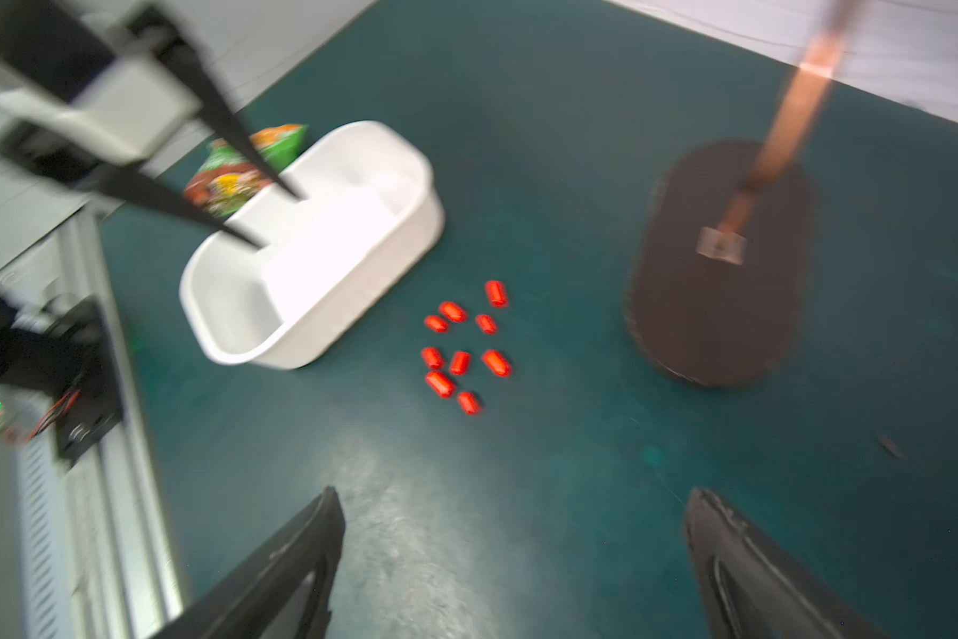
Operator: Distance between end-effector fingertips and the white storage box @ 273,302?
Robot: About 41.6 centimetres
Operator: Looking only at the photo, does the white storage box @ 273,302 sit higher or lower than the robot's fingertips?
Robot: Higher
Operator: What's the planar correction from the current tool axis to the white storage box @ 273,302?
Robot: 27.0 centimetres to the left / 8.5 centimetres down
